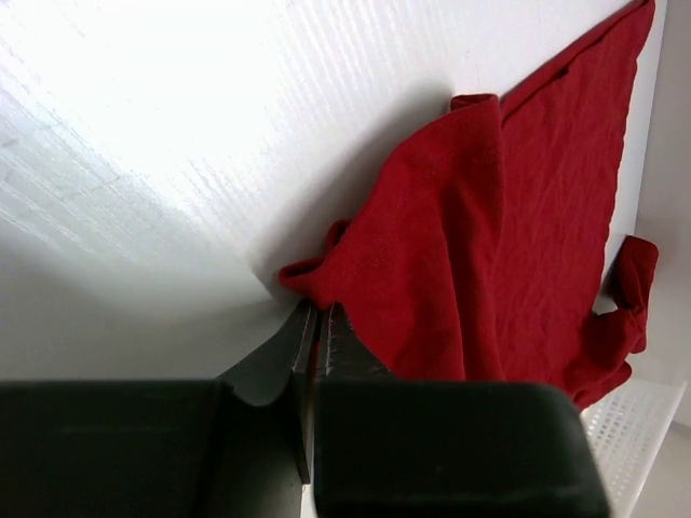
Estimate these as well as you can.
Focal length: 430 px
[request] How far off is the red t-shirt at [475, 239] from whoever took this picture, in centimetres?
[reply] Approximately 19.1 cm
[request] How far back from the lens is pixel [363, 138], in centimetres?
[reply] Approximately 14.8 cm
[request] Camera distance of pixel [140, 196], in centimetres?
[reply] Approximately 10.1 cm
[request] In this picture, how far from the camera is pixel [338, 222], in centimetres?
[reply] Approximately 15.1 cm
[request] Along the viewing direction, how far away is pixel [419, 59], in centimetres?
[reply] Approximately 15.5 cm
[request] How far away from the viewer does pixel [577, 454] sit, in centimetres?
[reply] Approximately 3.1 cm
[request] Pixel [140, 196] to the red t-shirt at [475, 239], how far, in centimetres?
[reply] Approximately 14.2 cm
